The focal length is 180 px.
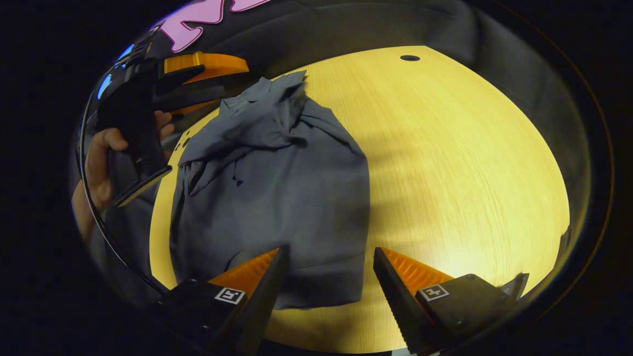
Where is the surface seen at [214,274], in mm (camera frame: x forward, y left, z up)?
(207, 169, -176)

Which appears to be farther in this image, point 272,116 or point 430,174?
point 272,116

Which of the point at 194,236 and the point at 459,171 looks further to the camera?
the point at 194,236

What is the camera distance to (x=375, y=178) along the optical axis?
7.75 inches

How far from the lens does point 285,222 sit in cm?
20.2

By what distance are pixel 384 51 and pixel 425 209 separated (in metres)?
0.518

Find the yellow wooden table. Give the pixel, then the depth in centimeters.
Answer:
(454, 163), 16.1 centimeters

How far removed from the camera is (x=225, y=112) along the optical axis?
48.8cm

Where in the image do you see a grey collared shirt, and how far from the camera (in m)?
[280,190], 0.230 m

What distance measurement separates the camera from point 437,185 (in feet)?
0.526

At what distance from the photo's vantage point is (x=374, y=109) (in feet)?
0.835

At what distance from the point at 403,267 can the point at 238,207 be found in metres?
0.240

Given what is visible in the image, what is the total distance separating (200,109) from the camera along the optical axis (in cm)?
56.0

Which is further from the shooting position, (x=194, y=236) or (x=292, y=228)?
(x=194, y=236)

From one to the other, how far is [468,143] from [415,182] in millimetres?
105

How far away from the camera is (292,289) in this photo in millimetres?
152

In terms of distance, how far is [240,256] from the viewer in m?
0.207

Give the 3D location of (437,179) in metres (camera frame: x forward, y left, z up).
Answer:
(0.163, -0.136, -0.002)

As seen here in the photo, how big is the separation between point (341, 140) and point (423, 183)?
121 millimetres
